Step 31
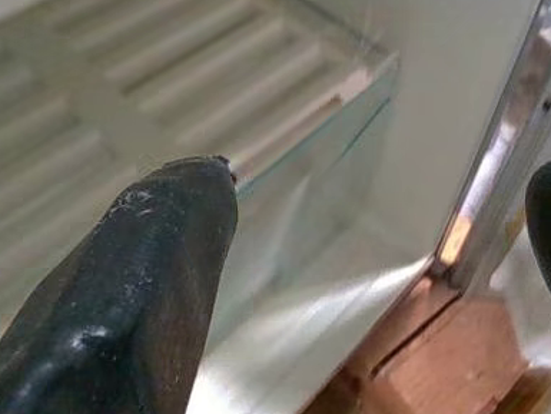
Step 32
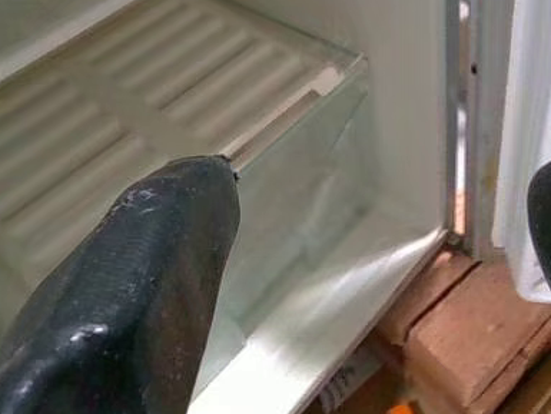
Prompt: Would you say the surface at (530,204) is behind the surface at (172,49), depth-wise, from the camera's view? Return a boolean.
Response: false

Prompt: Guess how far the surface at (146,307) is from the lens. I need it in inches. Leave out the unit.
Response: 2.6

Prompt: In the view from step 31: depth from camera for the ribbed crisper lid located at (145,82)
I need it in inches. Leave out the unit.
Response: 14.6

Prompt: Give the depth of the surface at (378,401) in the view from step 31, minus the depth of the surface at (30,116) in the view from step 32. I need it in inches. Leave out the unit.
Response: 3.7

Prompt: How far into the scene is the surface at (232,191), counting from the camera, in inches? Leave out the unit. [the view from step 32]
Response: 4.1

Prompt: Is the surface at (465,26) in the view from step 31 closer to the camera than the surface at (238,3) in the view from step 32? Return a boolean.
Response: true

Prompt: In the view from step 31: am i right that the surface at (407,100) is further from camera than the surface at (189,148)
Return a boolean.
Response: true

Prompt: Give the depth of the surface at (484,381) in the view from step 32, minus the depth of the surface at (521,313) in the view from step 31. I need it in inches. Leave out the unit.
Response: 5.7

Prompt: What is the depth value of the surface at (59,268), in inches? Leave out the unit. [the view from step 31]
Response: 2.8

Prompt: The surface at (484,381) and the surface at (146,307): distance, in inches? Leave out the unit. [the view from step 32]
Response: 26.4

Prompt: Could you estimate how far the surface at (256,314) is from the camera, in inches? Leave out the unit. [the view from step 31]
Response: 21.8

